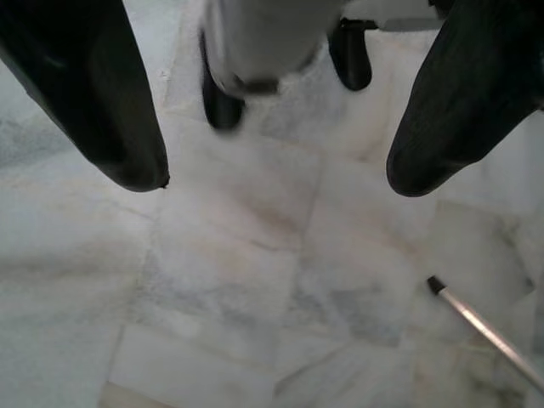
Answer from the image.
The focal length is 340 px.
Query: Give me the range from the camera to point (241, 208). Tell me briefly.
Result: Point (241, 208) is at a depth of 66.1 cm.
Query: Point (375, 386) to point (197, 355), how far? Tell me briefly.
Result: Taking depth into account, point (375, 386) and point (197, 355) are 41.1 cm apart.
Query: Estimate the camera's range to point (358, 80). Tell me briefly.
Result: From the viewpoint of this photo, point (358, 80) is 65.9 cm away.
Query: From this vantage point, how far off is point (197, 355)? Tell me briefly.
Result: The z-distance from the camera to point (197, 355) is 65.0 cm.
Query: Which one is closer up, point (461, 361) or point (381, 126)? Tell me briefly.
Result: Of point (381, 126) and point (461, 361), the one nearer the lens is point (381, 126).
